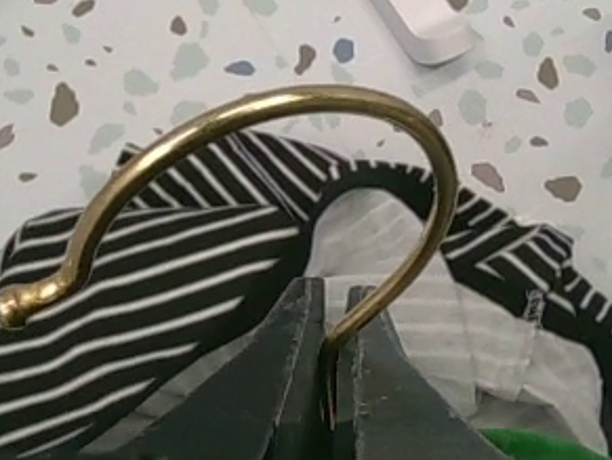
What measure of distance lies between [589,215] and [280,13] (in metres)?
0.200

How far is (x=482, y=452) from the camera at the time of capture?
3.03 inches

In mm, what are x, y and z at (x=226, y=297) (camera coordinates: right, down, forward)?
(-29, 25, 315)

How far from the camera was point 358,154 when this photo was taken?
422mm

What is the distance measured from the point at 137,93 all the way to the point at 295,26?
0.093m

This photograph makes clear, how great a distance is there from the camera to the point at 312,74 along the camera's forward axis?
43.9cm

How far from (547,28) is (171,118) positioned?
217mm

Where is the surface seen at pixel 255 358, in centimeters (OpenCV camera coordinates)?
(-0.6, 1.7, 11.0)

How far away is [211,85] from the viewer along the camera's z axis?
434 mm

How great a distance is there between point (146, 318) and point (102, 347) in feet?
0.062

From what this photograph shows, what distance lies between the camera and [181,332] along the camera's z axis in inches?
12.24

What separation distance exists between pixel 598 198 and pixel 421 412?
36.0 centimetres

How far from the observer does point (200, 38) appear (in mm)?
444

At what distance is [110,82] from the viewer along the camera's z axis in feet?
1.421

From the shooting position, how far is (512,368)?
0.959 feet

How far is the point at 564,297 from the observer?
0.319 metres

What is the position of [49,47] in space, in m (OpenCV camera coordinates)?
(-0.135, -0.097, 0.440)
